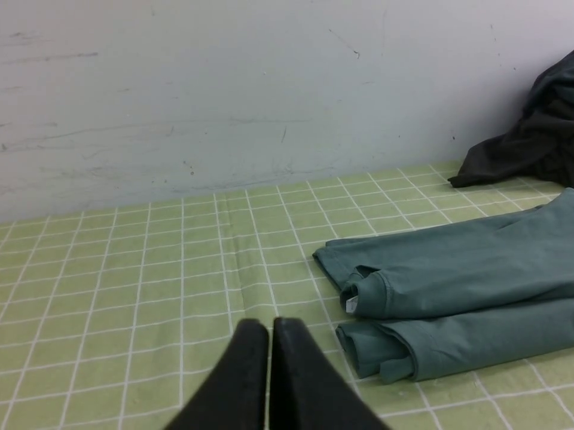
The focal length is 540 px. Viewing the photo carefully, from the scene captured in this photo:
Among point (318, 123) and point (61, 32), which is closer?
point (61, 32)

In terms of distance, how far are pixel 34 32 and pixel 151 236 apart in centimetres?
28.8

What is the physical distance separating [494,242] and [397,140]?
0.996 ft

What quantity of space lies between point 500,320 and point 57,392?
37.6 centimetres

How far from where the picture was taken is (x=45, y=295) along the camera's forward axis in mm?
589

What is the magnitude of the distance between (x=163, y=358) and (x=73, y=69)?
406mm

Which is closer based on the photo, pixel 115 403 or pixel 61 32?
pixel 115 403

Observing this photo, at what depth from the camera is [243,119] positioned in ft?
2.497

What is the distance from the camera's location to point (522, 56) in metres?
0.798

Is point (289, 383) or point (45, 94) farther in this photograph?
point (45, 94)

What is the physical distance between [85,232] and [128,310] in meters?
0.216

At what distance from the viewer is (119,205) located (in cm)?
79.0

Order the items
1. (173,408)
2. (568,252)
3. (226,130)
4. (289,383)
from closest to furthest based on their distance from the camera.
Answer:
(289,383) → (173,408) → (568,252) → (226,130)

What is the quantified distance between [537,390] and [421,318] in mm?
100

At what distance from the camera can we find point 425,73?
783 mm

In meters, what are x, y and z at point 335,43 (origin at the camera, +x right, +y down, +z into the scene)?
(0.065, -0.230, 0.734)

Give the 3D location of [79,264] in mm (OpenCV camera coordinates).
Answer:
(-251, 61, 644)

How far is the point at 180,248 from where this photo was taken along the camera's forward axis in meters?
0.664

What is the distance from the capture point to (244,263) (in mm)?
622

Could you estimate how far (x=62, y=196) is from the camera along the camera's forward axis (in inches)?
30.21

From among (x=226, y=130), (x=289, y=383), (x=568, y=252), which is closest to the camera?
(x=289, y=383)

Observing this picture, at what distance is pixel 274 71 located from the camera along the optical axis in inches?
28.96

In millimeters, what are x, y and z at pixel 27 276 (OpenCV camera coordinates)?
(-308, 73, 628)
